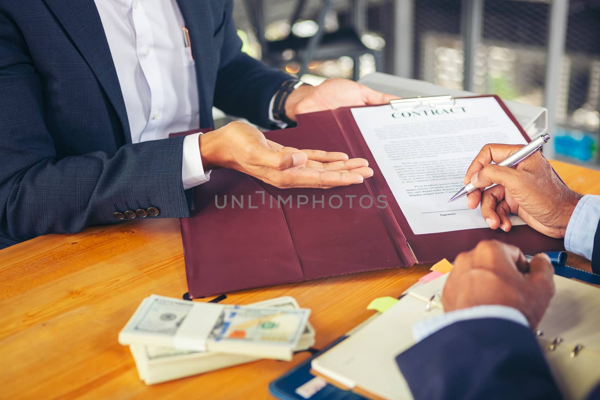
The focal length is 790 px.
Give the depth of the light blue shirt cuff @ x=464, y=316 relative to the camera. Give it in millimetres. Depth: 691mm.
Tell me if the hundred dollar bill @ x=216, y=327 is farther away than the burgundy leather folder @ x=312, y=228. no
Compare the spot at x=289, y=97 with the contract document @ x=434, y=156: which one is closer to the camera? Closer: the contract document @ x=434, y=156
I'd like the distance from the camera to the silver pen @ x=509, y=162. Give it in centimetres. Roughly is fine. Maybe 89cm.
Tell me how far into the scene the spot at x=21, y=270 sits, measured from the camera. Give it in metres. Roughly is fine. It's 0.87m away.
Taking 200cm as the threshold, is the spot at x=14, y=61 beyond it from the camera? no
